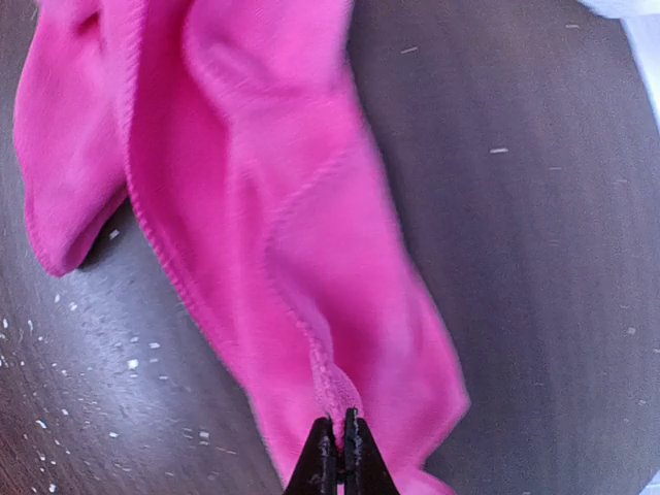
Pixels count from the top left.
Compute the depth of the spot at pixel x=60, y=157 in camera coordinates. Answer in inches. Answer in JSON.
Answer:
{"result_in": 4.5}
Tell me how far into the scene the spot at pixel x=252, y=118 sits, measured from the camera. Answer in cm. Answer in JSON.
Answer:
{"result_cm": 13.9}
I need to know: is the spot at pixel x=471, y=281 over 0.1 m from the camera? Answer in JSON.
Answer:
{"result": true}
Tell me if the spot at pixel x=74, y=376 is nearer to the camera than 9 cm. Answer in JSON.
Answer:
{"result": false}
